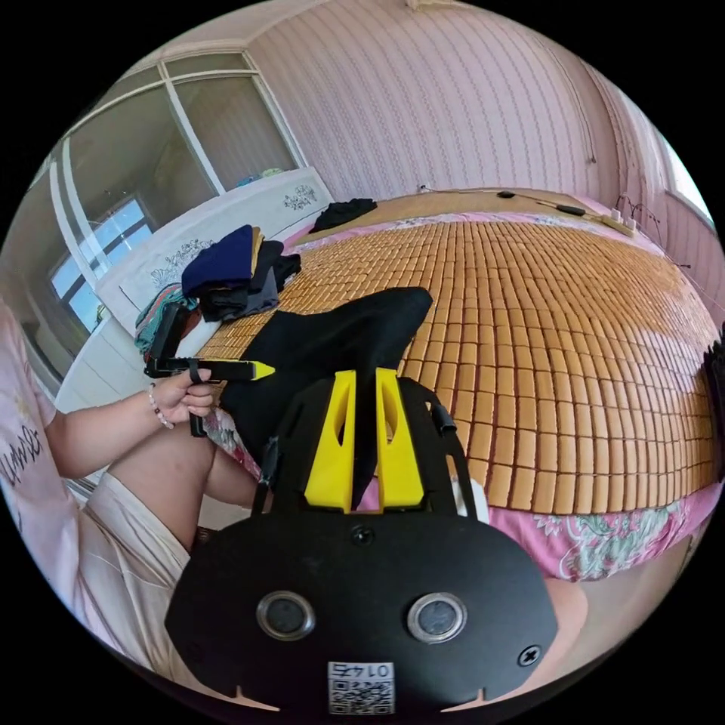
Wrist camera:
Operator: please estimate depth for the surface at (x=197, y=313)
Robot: 57.8 cm or so.
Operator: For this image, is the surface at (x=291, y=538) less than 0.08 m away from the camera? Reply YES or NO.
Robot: YES.
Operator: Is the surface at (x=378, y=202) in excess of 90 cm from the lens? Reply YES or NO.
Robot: YES.
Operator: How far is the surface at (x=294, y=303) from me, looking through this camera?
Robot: The depth is 56.6 cm.
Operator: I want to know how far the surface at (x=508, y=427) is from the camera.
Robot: Its depth is about 19.1 cm.
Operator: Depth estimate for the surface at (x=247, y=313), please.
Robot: Roughly 60.6 cm.
